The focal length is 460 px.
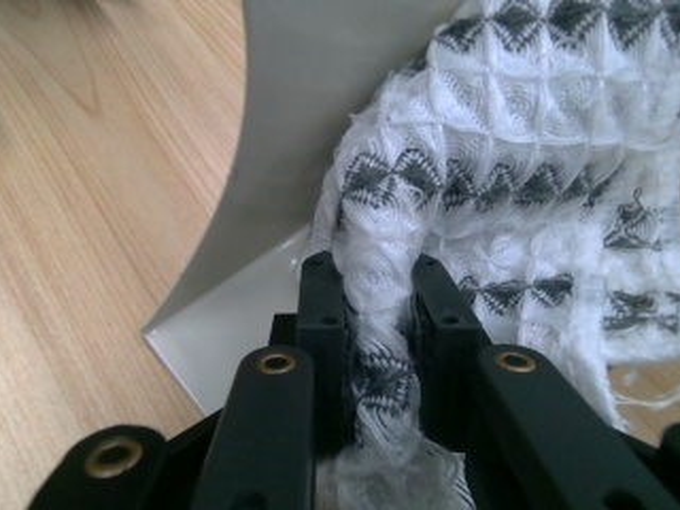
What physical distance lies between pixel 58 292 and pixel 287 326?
0.221 feet

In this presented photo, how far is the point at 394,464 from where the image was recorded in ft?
0.262

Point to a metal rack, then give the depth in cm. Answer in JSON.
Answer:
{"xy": [307, 137], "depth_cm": 9.6}

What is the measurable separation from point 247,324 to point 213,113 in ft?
0.250

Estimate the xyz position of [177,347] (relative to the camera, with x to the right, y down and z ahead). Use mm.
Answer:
(-41, 23, 115)

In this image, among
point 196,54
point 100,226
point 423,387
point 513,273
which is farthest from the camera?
point 196,54

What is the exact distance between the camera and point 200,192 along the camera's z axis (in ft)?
0.457

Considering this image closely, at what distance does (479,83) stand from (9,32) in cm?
15.6

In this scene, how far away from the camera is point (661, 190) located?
96 mm

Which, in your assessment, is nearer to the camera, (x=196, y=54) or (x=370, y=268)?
(x=370, y=268)

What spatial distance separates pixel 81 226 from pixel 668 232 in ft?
0.466

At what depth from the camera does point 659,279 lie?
99 millimetres

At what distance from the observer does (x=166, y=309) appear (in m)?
0.119

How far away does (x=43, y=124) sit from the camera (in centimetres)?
13.6

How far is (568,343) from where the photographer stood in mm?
98

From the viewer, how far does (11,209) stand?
12.1cm

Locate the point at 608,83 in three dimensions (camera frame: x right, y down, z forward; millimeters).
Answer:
(50, -32, 87)
